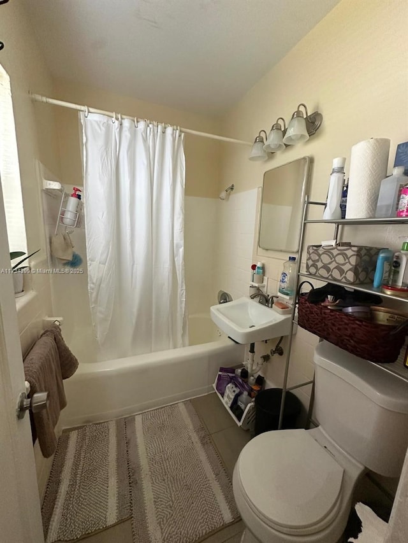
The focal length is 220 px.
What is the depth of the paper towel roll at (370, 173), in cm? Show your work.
Edge pixels: (371, 138), (364, 218)
Real size ≈ 30.9 cm
Size in the image = √((371 − 364)² + (218 − 138)²) = 80 px
Distance = focal length × real size ÷ size in the image = 220 × 30.9 ÷ 80 = 85.0 cm
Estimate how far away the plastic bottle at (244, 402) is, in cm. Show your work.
Edge pixels: (248, 393), (238, 406)
Real size ≈ 11.6 cm
Size in the image = √((248 − 238)² + (406 − 393)²) = 16 px
Distance = focal length × real size ÷ size in the image = 220 × 11.6 ÷ 16 = 159.5 cm
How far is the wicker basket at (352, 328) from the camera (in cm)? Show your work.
Edge pixels: (297, 315), (401, 348)
Real size ≈ 40.3 cm
Size in the image = √((401 − 297)² + (348 − 315)²) = 109 px
Distance = focal length × real size ÷ size in the image = 220 × 40.3 ÷ 109 = 81.3 cm
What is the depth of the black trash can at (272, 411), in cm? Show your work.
Edge pixels: (254, 411), (302, 411)
Real size ≈ 29.6 cm
Size in the image = 302 − 254 = 48 px
Distance = focal length × real size ÷ size in the image = 220 × 29.6 ÷ 48 = 135.7 cm
